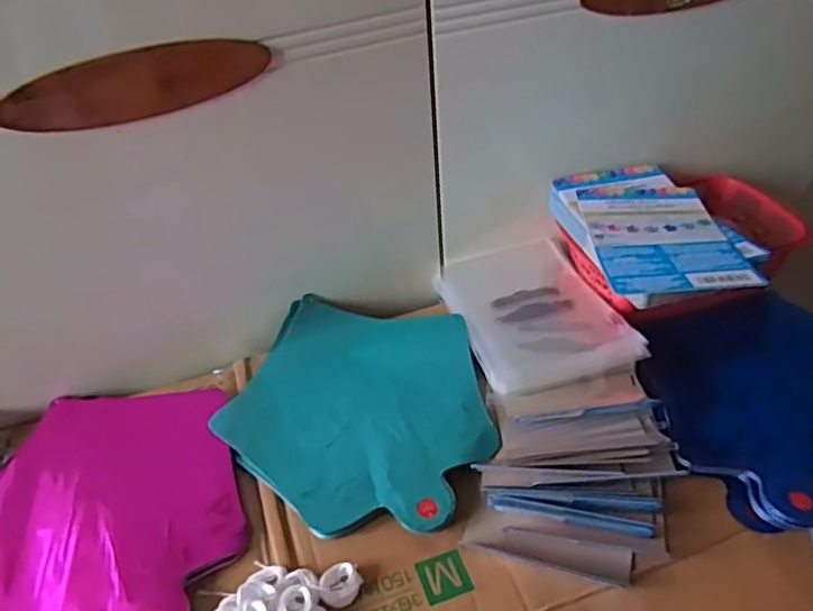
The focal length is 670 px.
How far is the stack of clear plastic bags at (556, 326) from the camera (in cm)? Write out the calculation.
Opposite edges: (486, 378), (645, 338)
Actual size ≈ 15.8 cm
Size in the image = √((645 − 486)² + (378 − 338)²) = 164 px
Depth = focal length × actual size ÷ size in the image = 670 × 15.8 ÷ 164 = 64.5 cm
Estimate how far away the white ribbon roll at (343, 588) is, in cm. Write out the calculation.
Opposite edges: (340, 562), (340, 608)
Actual size ≈ 3.2 cm
Size in the image = 608 − 562 = 46 px
Depth = focal length × actual size ÷ size in the image = 670 × 3.2 ÷ 46 = 46.6 cm
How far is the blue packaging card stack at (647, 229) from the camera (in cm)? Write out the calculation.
Opposite edges: (552, 183), (766, 284)
Actual size ≈ 21.3 cm
Size in the image = √((766 − 552)² + (284 − 183)²) = 237 px
Depth = focal length × actual size ÷ size in the image = 670 × 21.3 ÷ 237 = 60.2 cm
